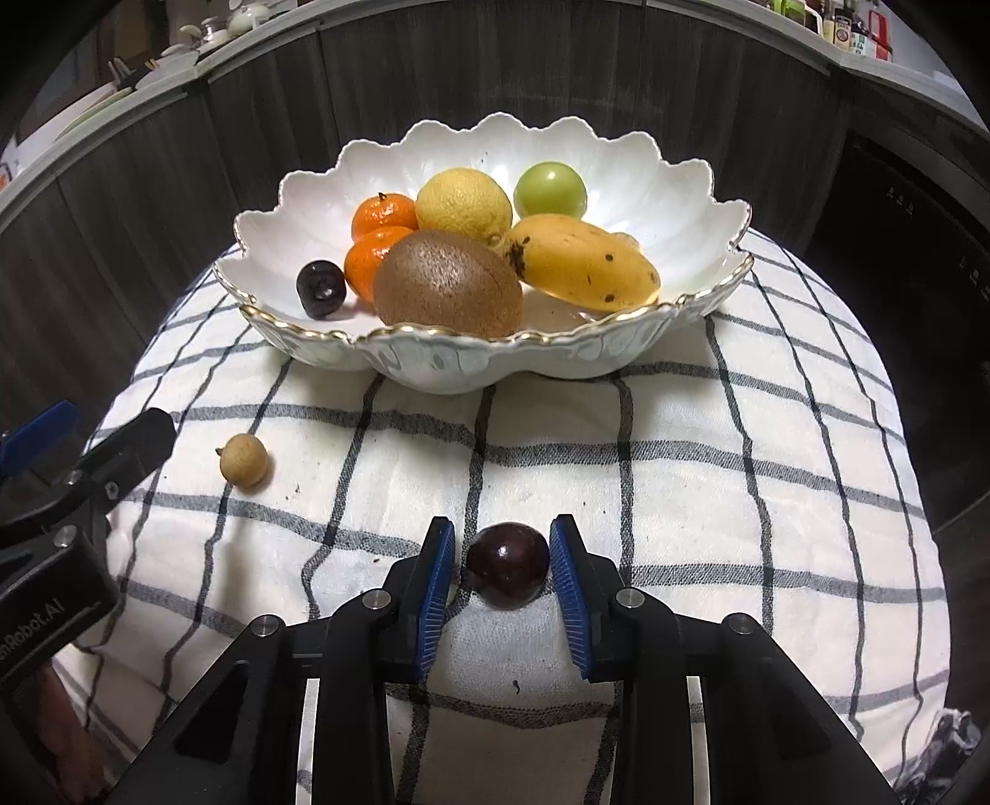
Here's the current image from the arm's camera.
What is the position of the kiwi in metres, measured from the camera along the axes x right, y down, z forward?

(-0.024, -0.056, 0.136)

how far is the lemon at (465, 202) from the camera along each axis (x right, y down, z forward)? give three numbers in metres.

(-0.019, -0.116, 0.175)

